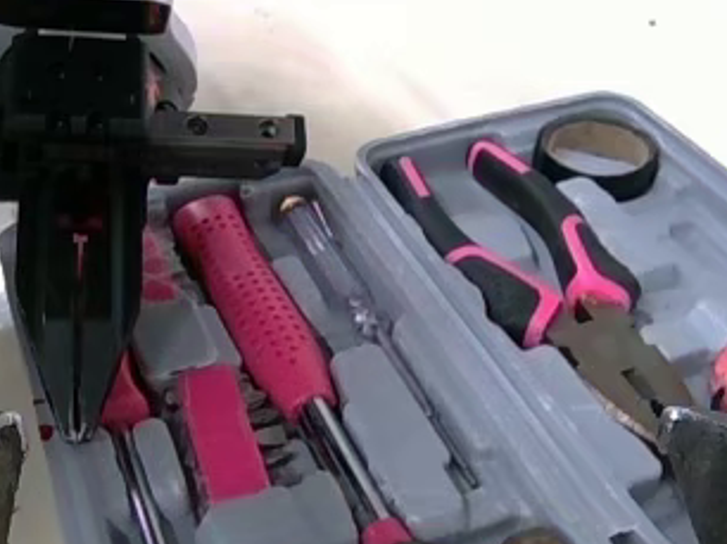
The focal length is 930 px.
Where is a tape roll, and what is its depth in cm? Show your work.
Location: (599, 148)
Edge pixels: (541, 135), (657, 171)
Size in the image = √((657 - 541)² + (171 - 135)²) = 121 px
Actual size ≈ 4.2 cm
Depth = focal length × actual size / size in the image = 930 × 4.2 / 121 = 32.3 cm
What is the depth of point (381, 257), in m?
0.293
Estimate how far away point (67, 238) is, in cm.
25.0
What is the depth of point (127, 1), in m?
0.197
